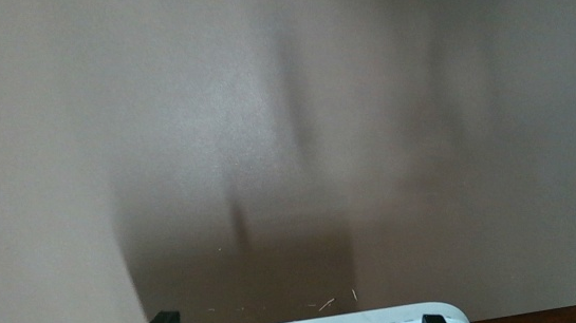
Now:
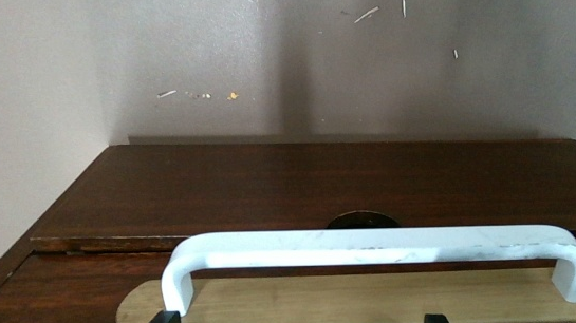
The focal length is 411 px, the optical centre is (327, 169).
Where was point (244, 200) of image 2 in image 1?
out of view
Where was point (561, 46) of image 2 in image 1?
[492, 303]
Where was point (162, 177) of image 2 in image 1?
out of view
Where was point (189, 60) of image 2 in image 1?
out of view
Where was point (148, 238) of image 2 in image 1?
out of view
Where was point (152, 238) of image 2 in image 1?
out of view
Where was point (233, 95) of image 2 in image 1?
out of view
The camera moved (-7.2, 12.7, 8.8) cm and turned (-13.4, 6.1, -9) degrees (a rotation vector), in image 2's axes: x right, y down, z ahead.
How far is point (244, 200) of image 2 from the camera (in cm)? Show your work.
Match in image 1: out of view, so can't triangulate
Estimated depth ~ 22.4 cm
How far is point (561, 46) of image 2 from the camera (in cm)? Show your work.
Match in image 1: (492, 303)
Lens distortion: small
Corrected for the turn = (492, 303) rotated by (13.4, -6.1, 9) degrees = (423, 219)
Shift in y = 219 - 46 = 173 px
Pixels from centre = 219 - 169 = 50 px
Depth = (focal length * move down - pixels from centre * move ahead) / shift = (411 * 12.7 - 50 * 8.8) / 173 = (5219.7 - 440) / 173 = 4779.7 / 173 = 27.6 cm
